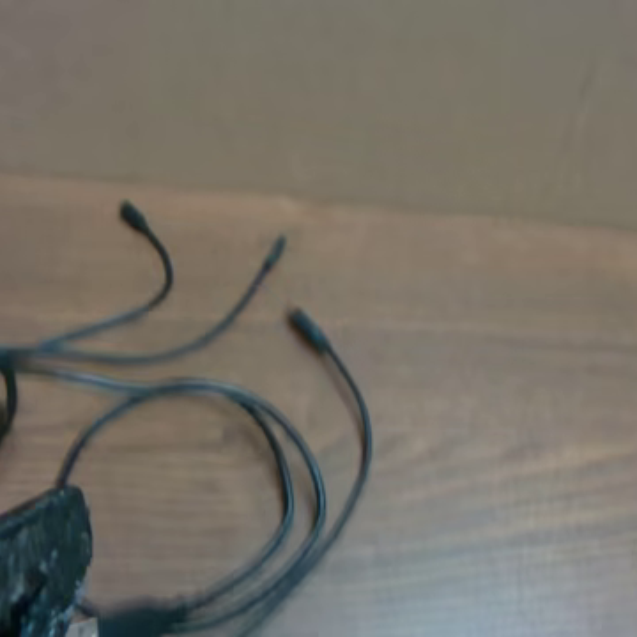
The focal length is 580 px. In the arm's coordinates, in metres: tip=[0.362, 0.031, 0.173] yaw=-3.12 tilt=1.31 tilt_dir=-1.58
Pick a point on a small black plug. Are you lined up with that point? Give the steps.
Small black plug: at (301, 321)
Going straight down, the gripper lands: below the picture
Error right in the picture: about -0.031 m
Error up in the picture: about 0.239 m
Picture right, in the arm's axes = (cos(yaw), sin(yaw)) = (cos(-3.12), sin(-3.12)) = (-1.000, -0.022)
Picture up, in the arm's axes = (-sin(yaw), cos(yaw)) = (0.022, -1.000)
Move = error right * picture right + error up * picture up = -0.031 * (-1.000, -0.022) + 0.239 * (0.022, -1.000) = (0.036, -0.238) m
Goal = tip + move = (0.362, 0.031) + (0.036, -0.238) = (0.398, -0.207) m
Length of the move = sqrt(0.036^2 + (-0.238)^2) = 0.241 m
Lined up (within 0.02 m)? 0.241 >= 0.02, so no
